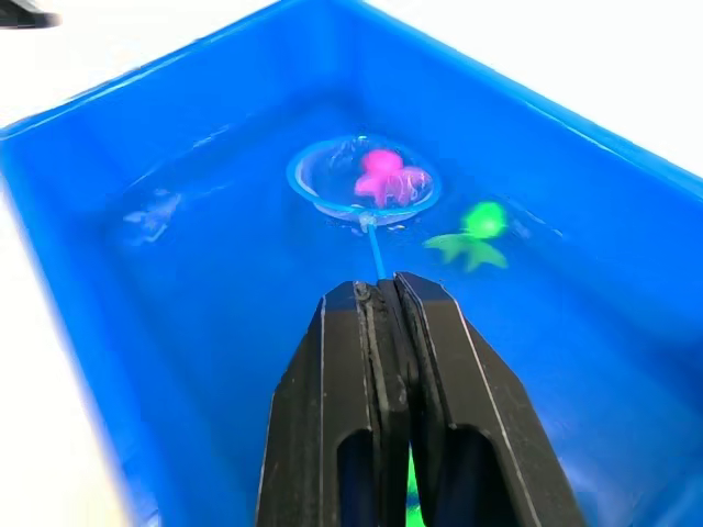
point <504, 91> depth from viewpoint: 17.4 centimetres.
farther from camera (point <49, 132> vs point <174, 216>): Point <174, 216>.
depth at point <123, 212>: 23.6 centimetres.
